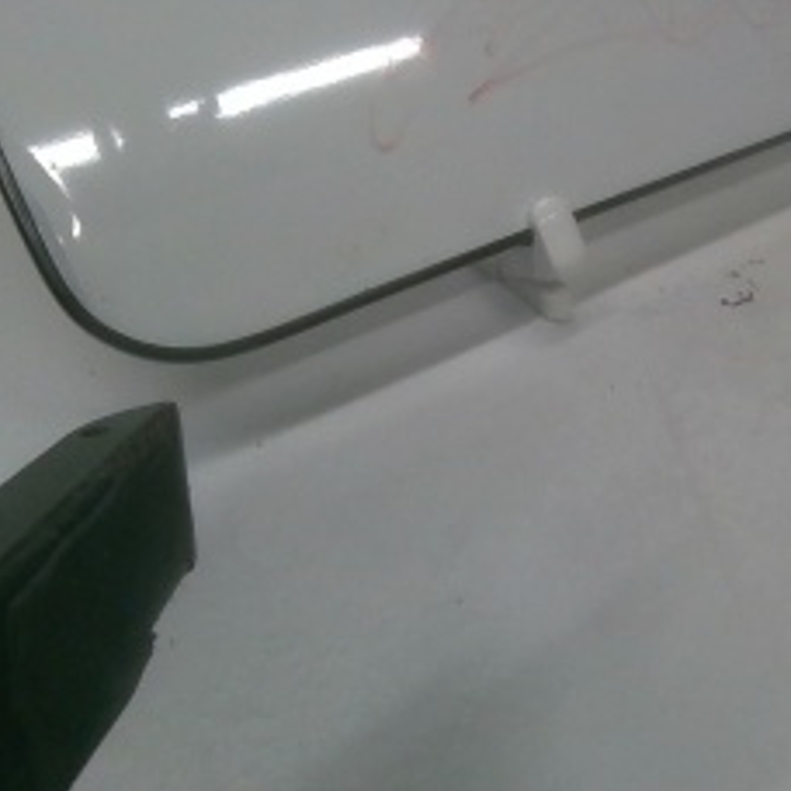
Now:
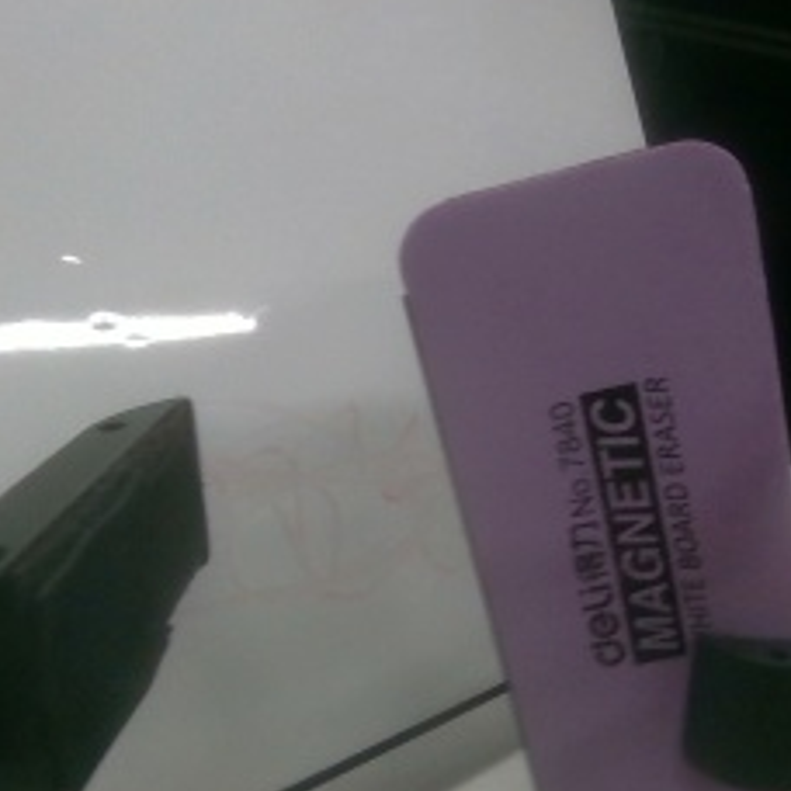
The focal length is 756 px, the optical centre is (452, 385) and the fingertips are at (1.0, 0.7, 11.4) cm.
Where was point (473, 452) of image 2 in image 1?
out of view
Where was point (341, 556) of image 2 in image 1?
[678, 9]
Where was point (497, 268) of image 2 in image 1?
out of view
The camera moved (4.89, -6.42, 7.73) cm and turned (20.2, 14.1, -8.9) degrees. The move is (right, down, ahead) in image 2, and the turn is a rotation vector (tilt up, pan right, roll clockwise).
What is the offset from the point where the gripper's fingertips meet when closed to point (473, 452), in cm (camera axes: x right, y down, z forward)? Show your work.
In image 1: out of view, so can't triangulate
Estimated depth ≈ 11.0 cm
Right of the camera = (x - centre x) × depth / focal length = (473 - 452) × 11.0 / 756 = 0.3 cm
Down from the camera = (y - centre y) × depth / focal length = (452 - 385) × 11.0 / 756 = 1.0 cm
Offset = (right, down, depth) - fingertips = (0.3, 1.0, 11.0) - (1.0, 0.7, 11.4) = (-0.7, 0.3, -0.4) cm
Is that point where the fingertips would close? yes
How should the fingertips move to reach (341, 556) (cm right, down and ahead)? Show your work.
In image 1: (678, 9)
Lens distortion: small
Corrected for the turn = (678, 9) rotated by (-20.2, -14.1, 8.9) degrees = (502, 331)
Shift in y = 331 - 556 = -225 px
Pixels from centre = 331 - 385 = -54 px
Depth = (focal length × move down - pixels from centre × move ahead) / shift = (756 × (-6.42) - (-54) × 7.73) / (-225) = (-4853.52 - (-417.42)) / (-225) = -4436.1 / (-225) = 19.7 cm
Right of the camera = (x - centre x) × depth / focal length = (341 - 452) × 19.7 / 756 = -2.9 cm
Down from the camera = (y - centre y) × depth / focal length = (556 - 385) × 19.7 / 756 = 4.5 cm
Offset = (right, down, depth) - fingertips = (-2.9, 4.5, 19.7) - (1.0, 0.7, 11.4) = (-3.9, 3.8, 8.3) cm
Is that point where the fingertips would close? no
